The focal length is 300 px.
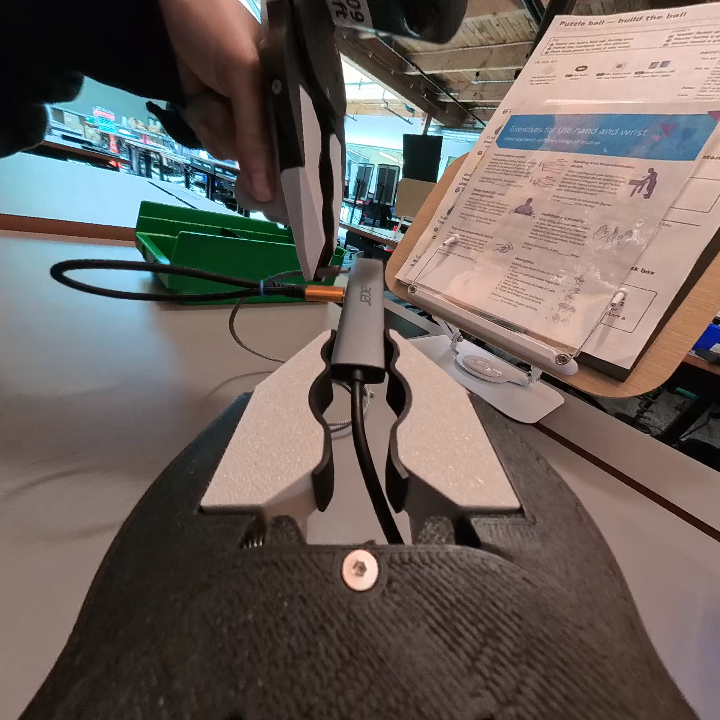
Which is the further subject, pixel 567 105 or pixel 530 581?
pixel 567 105

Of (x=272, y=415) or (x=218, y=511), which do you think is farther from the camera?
(x=272, y=415)

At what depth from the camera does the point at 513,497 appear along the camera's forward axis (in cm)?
6.5

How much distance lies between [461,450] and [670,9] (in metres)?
0.633

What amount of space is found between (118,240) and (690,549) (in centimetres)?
94.2

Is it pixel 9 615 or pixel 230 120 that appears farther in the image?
pixel 230 120

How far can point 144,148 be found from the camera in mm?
4720

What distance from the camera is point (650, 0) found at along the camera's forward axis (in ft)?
7.828

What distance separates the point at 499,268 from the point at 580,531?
0.363 meters

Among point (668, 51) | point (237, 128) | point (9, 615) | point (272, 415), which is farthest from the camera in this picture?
point (668, 51)

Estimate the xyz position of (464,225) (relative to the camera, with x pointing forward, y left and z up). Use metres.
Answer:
(0.404, -0.140, 0.180)

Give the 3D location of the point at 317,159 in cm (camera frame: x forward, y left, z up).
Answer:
(18.5, 2.6, 12.3)

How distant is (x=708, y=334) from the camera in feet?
3.975

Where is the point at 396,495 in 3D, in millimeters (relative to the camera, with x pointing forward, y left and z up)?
(75, -9, -34)

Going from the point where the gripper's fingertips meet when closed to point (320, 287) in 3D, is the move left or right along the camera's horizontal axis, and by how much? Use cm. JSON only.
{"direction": "left", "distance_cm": 2.1}

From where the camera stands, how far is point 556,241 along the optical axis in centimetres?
34.4

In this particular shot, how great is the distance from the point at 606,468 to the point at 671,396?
11.272 feet

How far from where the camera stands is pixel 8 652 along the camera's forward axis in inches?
4.81

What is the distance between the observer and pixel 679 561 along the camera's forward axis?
247 millimetres

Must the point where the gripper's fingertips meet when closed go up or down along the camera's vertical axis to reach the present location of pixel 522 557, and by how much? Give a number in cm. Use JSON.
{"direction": "down", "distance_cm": 5.0}

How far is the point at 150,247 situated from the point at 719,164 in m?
0.676

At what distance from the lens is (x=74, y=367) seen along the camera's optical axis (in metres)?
0.271

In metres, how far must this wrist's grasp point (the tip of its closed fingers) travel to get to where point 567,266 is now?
0.303

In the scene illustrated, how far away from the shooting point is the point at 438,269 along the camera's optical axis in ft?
1.309

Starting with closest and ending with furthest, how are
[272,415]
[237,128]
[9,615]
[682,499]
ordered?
[272,415] < [9,615] < [237,128] < [682,499]

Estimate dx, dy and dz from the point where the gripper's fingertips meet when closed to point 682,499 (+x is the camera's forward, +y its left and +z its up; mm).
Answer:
(170, -344, -163)

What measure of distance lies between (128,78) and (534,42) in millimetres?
832
